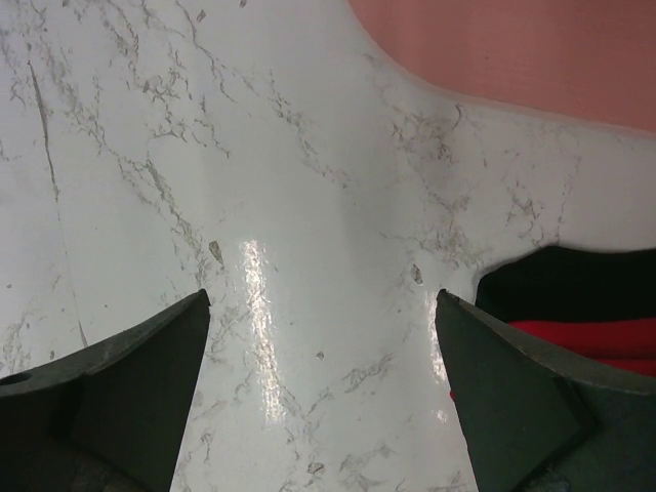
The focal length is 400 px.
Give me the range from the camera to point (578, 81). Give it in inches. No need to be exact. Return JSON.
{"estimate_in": 8}
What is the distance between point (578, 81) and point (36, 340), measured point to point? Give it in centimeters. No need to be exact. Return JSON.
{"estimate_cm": 39}
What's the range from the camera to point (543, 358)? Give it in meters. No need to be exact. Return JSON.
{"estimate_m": 0.09}
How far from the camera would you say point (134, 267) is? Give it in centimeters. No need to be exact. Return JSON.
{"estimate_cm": 27}
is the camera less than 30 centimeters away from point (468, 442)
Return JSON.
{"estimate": true}
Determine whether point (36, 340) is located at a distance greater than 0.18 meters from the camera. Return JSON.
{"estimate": true}
